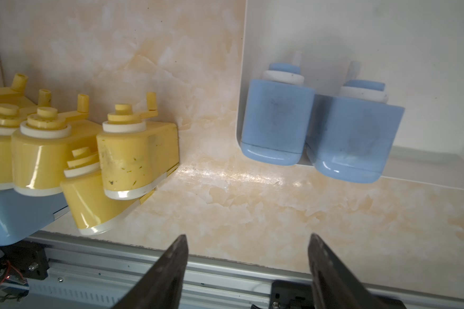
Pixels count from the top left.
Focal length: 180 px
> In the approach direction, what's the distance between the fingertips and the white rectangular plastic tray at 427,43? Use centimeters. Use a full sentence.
Depth-wise, along the approach, the white rectangular plastic tray at 427,43 lies in front of the fingers by 14.9 centimeters.
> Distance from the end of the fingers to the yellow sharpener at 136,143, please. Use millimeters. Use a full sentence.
From the fingertips, the distance to the yellow sharpener at 136,143 comes to 141 millimeters.
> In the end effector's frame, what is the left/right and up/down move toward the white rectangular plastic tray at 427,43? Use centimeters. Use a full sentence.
To line the gripper up with the white rectangular plastic tray at 427,43 in its own frame, it should move 18.6 centimeters to the right and 9.5 centimeters up.
